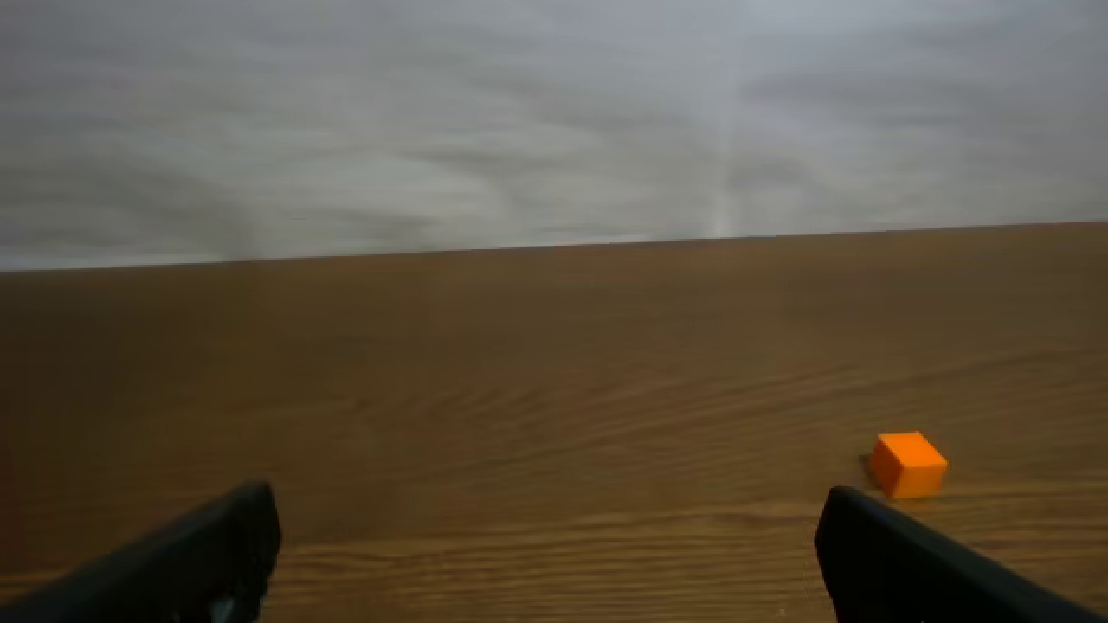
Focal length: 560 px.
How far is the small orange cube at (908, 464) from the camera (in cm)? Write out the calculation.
True size ≈ 3.6 cm
Edges: (908, 433), (908, 497)
Size in pixels = 497 - 433 = 64 px
Distance from the camera = focal length * true size / size in pixels = 560 * 3.6 / 64 = 31.5 cm
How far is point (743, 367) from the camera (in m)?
0.44
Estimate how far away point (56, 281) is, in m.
0.59
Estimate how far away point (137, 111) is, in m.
0.55
